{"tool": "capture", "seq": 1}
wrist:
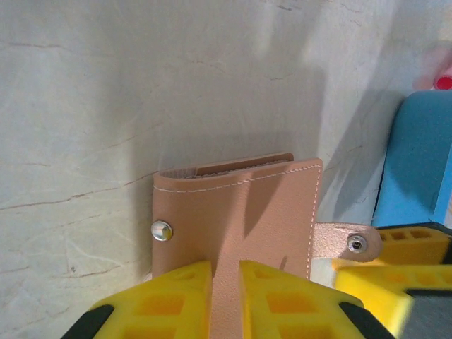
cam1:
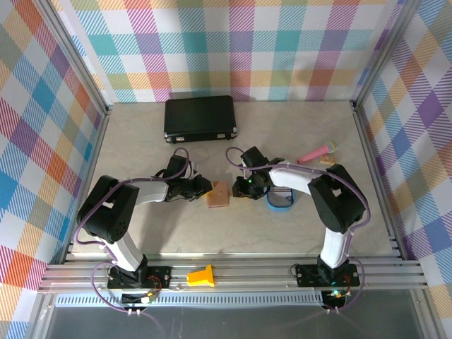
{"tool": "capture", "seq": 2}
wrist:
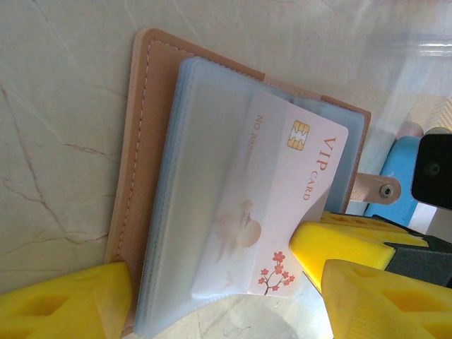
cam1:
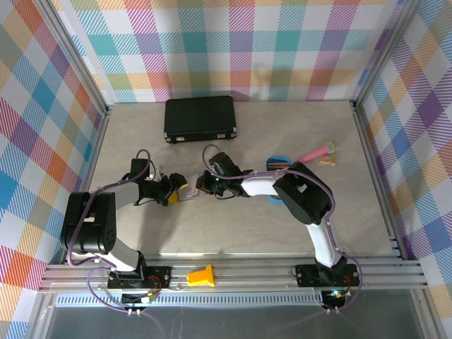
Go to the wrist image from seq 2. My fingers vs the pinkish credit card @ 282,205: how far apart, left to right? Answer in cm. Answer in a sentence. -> The left-right offset of the pinkish credit card @ 282,205 with respect to the end effector is 2.6 centimetres right.
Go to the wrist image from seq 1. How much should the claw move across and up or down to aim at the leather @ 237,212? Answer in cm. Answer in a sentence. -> Getting the TCP in line with the leather @ 237,212 takes 0.4 centimetres right and 2.0 centimetres up.
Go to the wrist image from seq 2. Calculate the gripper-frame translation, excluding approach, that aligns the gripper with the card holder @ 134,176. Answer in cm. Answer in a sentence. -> The alignment correction needed for the card holder @ 134,176 in the gripper's frame is 2.7 centimetres left and 3.4 centimetres up.
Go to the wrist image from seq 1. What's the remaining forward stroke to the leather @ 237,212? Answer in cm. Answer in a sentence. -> Along the tool axis, the leather @ 237,212 sits beyond the tool tip by 0.8 centimetres.
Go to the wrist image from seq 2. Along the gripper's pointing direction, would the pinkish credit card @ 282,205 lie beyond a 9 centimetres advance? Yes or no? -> no
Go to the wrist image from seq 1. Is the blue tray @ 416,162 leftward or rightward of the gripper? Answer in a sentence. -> With the gripper as reference, the blue tray @ 416,162 sits to the right.
